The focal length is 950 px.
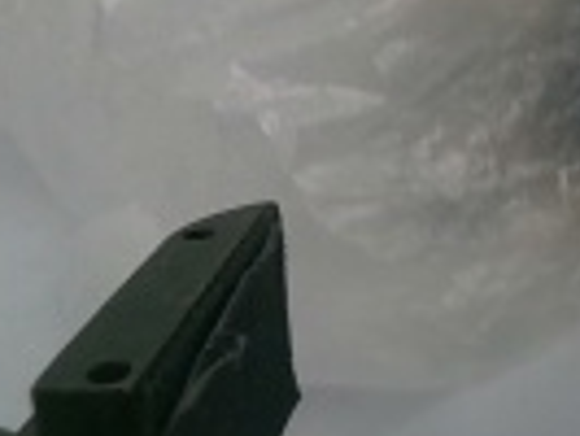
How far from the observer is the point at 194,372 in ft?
0.247

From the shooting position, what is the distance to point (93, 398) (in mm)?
68

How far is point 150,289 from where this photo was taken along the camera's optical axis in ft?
0.271

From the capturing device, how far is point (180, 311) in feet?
0.255

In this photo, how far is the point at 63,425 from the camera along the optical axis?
0.225 ft

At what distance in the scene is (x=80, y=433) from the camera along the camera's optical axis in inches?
2.69

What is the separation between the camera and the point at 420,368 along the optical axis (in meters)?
0.213

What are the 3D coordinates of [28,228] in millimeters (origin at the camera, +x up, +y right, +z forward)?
(-3, -66, 266)

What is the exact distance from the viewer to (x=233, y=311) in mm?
82

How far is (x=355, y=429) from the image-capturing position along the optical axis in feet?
0.694
